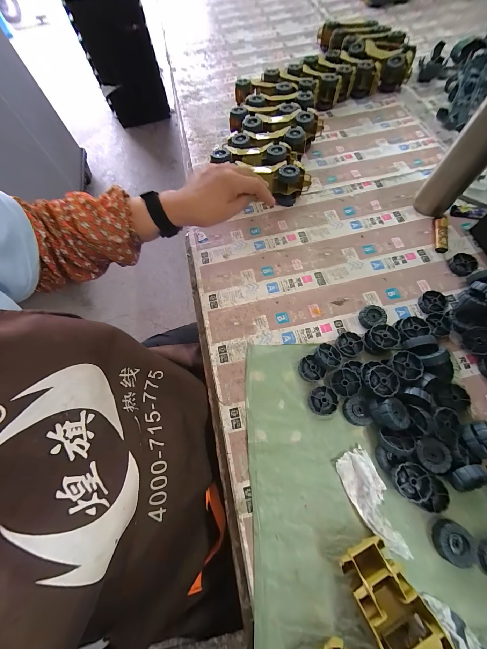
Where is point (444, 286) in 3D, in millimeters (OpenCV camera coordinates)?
(337, -64, 398)

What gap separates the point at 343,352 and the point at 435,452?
6.11 inches

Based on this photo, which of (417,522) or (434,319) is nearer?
(417,522)

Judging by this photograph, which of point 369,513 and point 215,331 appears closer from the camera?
point 369,513

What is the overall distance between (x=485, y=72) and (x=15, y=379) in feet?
3.418

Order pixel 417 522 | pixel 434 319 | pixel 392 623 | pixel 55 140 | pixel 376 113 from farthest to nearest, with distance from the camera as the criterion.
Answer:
pixel 55 140 → pixel 376 113 → pixel 434 319 → pixel 417 522 → pixel 392 623

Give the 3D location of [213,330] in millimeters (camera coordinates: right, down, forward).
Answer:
(-48, 11, 387)

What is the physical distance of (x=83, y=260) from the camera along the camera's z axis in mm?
354

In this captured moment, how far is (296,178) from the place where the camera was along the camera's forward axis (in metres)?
0.467

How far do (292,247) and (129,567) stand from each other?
0.489 meters

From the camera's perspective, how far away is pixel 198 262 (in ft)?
1.471

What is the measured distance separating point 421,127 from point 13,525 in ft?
3.084

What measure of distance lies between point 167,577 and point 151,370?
24.2 cm

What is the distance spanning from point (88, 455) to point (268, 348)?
249 millimetres

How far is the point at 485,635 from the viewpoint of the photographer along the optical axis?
23.9cm

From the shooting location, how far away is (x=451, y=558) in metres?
0.257

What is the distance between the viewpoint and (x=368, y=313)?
0.377m

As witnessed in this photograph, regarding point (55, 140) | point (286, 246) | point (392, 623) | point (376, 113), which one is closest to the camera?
point (392, 623)

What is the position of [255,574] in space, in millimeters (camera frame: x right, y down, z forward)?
(14, 282, 268)

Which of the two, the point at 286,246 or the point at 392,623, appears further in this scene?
the point at 286,246

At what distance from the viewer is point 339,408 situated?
33.0cm

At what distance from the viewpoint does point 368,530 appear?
0.893 ft

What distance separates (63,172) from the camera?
1.306 metres
